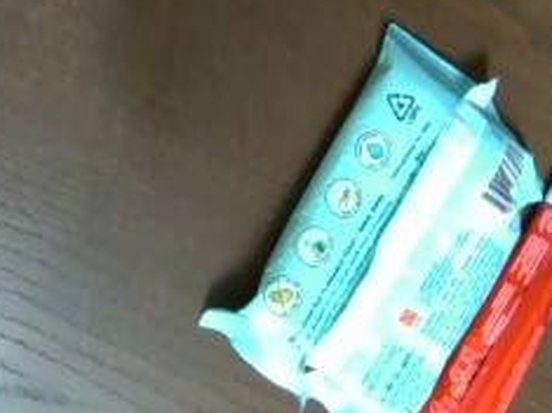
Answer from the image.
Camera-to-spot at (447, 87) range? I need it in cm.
26.6
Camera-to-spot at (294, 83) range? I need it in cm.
27.0
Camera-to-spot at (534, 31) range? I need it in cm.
28.8
